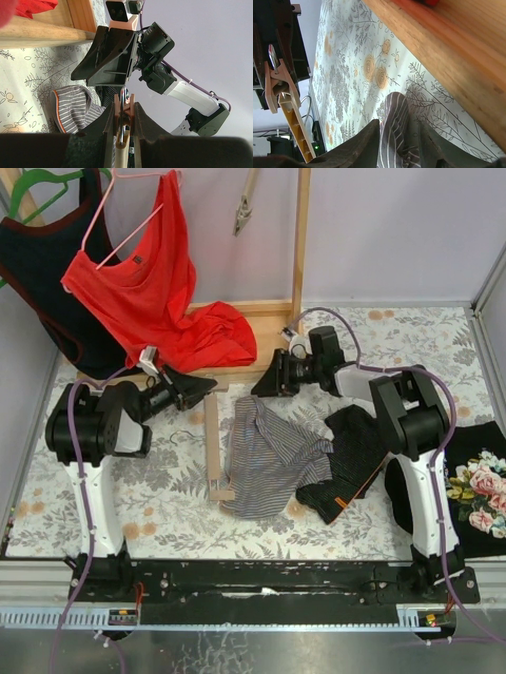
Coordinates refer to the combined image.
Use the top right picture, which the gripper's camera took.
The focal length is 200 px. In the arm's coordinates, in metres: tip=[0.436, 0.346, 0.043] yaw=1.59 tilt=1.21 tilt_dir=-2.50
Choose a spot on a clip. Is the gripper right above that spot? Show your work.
Clip: pixel (278, 81)
Going straight down, the gripper lands at: (436, 119)
Error right in the picture ≈ -0.077 m
Error up in the picture ≈ 0.032 m
Picture right, in the arm's axes = (cos(yaw), sin(yaw)) = (cos(1.59), sin(1.59)) = (-0.019, 1.000)
Picture up, in the arm's axes = (-sin(yaw), cos(yaw)) = (-1.000, -0.019)
Move = error right * picture right + error up * picture up = -0.077 * (-0.019, 1.000) + 0.032 * (-1.000, -0.019) = (-0.031, -0.078) m
Goal = tip + move = (0.436, 0.346) + (-0.031, -0.078) = (0.405, 0.268) m
Length of the move = sqrt((-0.031)^2 + (-0.078)^2) = 0.084 m
Lined up (within 0.02 m)? 0.084 >= 0.02, so no
